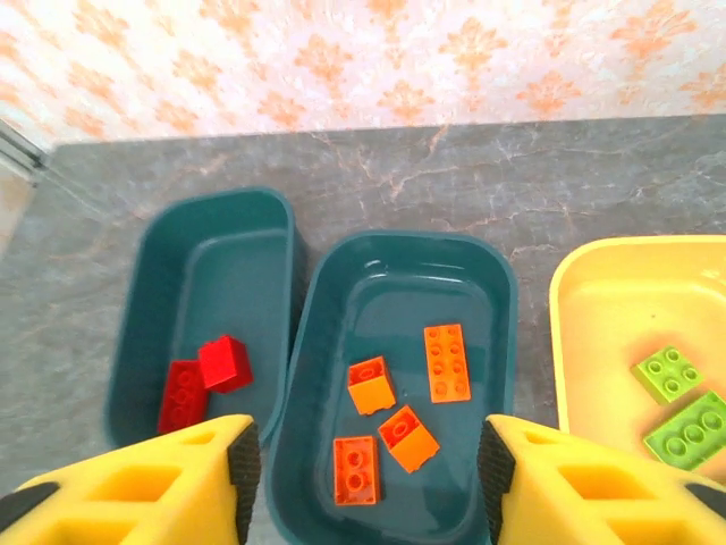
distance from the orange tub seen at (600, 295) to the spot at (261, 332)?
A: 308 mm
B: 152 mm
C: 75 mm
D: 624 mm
A
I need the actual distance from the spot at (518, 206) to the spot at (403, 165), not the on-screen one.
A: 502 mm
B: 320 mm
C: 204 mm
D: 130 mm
D
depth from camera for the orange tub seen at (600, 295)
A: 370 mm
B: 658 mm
A
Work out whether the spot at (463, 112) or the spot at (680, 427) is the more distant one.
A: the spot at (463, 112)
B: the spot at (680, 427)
A
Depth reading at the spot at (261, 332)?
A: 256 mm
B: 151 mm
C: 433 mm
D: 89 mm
C
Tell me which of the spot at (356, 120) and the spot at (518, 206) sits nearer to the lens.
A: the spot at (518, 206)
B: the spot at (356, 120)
A
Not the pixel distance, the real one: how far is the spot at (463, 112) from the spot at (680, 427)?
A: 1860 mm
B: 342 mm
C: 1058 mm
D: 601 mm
B
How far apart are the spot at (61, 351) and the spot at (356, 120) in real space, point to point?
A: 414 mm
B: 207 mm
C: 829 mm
A
